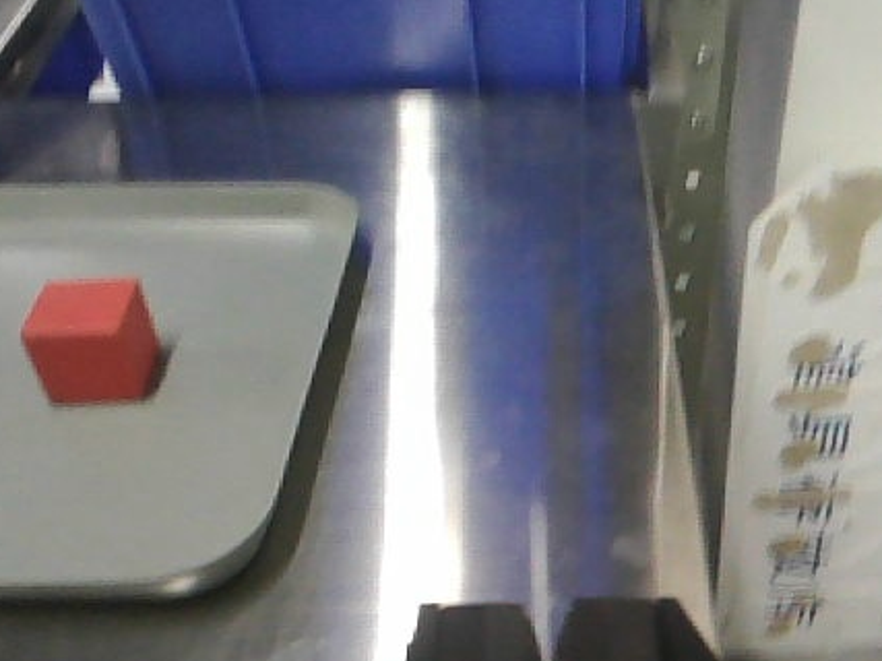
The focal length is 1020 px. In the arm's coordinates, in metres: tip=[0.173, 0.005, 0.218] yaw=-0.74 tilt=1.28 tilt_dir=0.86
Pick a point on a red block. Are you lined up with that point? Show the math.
Red block: pixel (89, 337)
Where the gripper would land if lowered vertically: (549, 647)
Offset right in the image: about -0.170 m
Offset up in the image: about 0.226 m
Image right, in the arm's axes = (cos(yaw), sin(yaw)) = (cos(-0.74), sin(-0.74)) = (0.738, -0.674)
Image up, in the arm's axes = (-sin(yaw), cos(yaw)) = (0.674, 0.738)
Move = offset right * image right + offset up * image up = -0.170 * (0.738, -0.674) + 0.226 * (0.674, 0.738) = (0.027, 0.281) m
New position = tip + move = (0.173, 0.005) + (0.027, 0.281) = (0.200, 0.286) m
Distance to move = sqrt(0.027^2 + 0.281^2) = 0.282 m
Lined up (within 0.02 m)? 0.282 >= 0.02, so no
